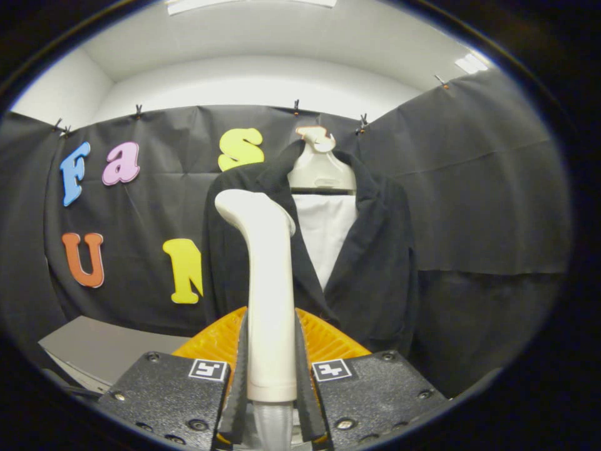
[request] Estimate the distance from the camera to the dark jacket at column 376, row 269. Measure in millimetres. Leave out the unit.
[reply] 337
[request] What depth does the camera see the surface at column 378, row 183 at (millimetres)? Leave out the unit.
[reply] 381
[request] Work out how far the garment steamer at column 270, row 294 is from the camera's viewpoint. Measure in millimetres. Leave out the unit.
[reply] 113
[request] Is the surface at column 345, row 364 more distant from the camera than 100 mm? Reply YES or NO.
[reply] NO
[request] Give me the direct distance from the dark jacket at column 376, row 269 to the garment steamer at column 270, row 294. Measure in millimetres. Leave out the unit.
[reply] 276
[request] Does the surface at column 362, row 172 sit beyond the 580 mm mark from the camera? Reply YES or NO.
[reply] NO
